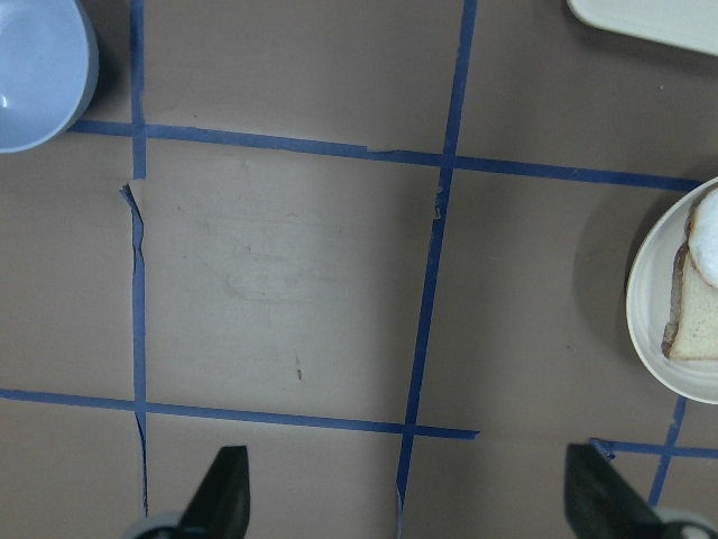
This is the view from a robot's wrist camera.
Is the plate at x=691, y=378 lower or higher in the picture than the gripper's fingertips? higher
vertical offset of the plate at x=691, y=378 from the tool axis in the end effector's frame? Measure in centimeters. down by 6.4
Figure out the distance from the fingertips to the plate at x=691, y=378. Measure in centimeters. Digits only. 38.5
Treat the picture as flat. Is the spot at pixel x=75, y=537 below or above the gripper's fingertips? below
